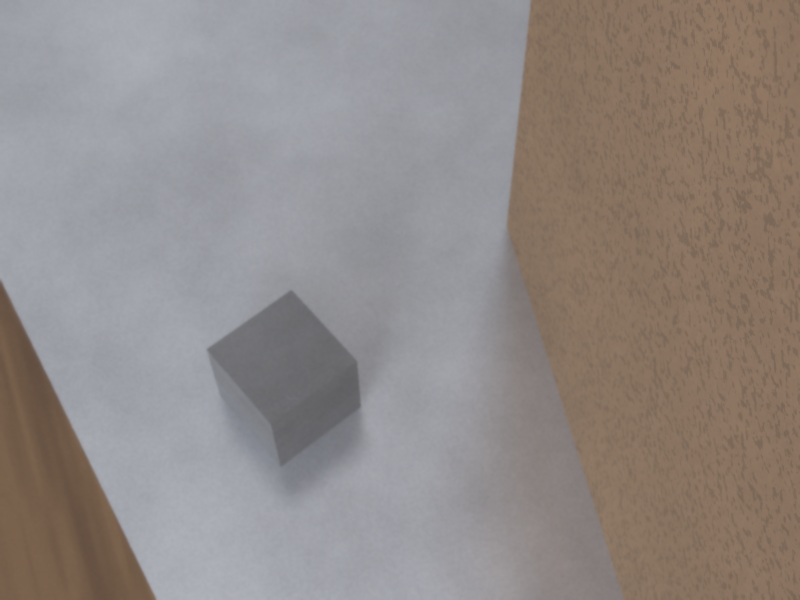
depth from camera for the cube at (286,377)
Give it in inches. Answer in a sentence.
Seen from the camera, the cube at (286,377) lies at a depth of 11.8 inches.
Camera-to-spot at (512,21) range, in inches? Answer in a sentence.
Seen from the camera, the spot at (512,21) lies at a depth of 15.1 inches.
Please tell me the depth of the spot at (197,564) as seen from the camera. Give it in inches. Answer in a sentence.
Looking through the camera, the spot at (197,564) is about 11.9 inches away.
